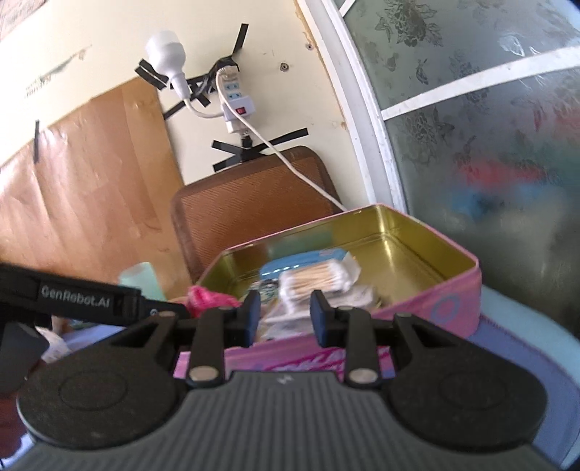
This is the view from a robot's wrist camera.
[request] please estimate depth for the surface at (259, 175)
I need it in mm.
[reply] approximately 574 millimetres
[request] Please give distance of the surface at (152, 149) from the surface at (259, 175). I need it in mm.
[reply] approximately 258 millimetres
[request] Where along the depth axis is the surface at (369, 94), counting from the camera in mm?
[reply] approximately 535 millimetres
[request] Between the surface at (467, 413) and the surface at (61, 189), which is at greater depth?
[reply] the surface at (61, 189)
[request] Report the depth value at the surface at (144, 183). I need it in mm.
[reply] approximately 554 millimetres
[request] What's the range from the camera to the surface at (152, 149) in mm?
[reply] approximately 542 millimetres
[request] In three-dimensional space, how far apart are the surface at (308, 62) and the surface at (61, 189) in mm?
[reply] approximately 714 millimetres
